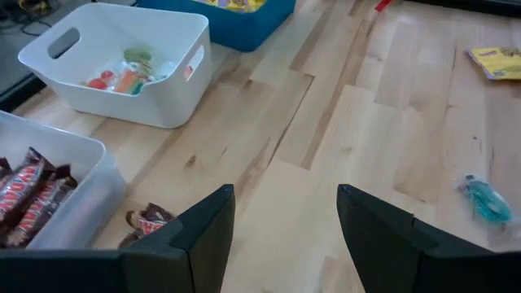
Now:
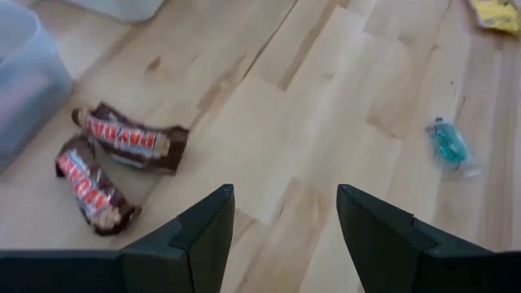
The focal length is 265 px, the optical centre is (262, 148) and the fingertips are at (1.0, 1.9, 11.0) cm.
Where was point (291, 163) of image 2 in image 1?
[323, 242]
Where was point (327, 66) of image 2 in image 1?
[344, 141]
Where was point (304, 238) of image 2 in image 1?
out of view
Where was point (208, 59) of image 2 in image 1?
[237, 150]
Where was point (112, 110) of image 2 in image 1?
[159, 209]
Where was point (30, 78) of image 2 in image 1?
[96, 191]
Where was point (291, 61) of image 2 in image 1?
[310, 141]
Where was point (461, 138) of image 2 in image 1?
[501, 196]
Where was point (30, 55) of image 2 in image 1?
[97, 174]
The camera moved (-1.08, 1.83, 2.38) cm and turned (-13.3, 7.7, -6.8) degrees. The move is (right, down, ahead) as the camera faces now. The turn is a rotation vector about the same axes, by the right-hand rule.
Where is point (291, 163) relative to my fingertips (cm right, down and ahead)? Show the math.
Match in image 1: (323, 242)
Lens distortion: small
Without the rotation = (323, 242) rotated by (13.3, -7.7, 6.8) degrees = (277, 180)
Disparity in y = 180 - 163 = 17 px
Pixels from centre = 180 - 148 = 32 px
Depth = (focal length * move down - pixels from centre * move ahead) / disparity = (265 * 1.83 - 32 * 2.38) / 17 = (484.95 - 76.16) / 17 = 408.79 / 17 = 24.0 cm
Right of the camera = (x - centre x) * depth / focal length = (291 - 262) * 24.0 / 265 = 2.6 cm
Down from the camera = (y - centre y) * depth / focal length = (163 - 148) * 24.0 / 265 = 1.4 cm
Offset = (right, down, depth) - fingertips = (2.6, 1.4, 24.0) - (1.0, 1.9, 11.0) = (1.6, -0.5, 13.0) cm
Between the fingers? no
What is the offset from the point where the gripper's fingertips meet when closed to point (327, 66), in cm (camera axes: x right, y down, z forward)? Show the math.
Match in image 1: (344, 141)
Lens distortion: small
Without the rotation = (344, 141) rotated by (13.3, -7.7, 6.8) degrees = (312, 87)
Disparity in y = 87 - 66 = 21 px
Pixels from centre = 87 - 148 = -61 px
Depth = (focal length * move down - pixels from centre * move ahead) / disparity = (265 * 1.83 - (-61) * 2.38) / 21 = (484.95 - (-145.18)) / 21 = 630.13 / 21 = 30.0 cm
Right of the camera = (x - centre x) * depth / focal length = (327 - 262) * 30.0 / 265 = 7.4 cm
Down from the camera = (y - centre y) * depth / focal length = (66 - 148) * 30.0 / 265 = -9.3 cm
Offset = (right, down, depth) - fingertips = (7.4, -9.3, 30.0) - (1.0, 1.9, 11.0) = (6.4, -11.2, 19.0) cm
Between the fingers? no
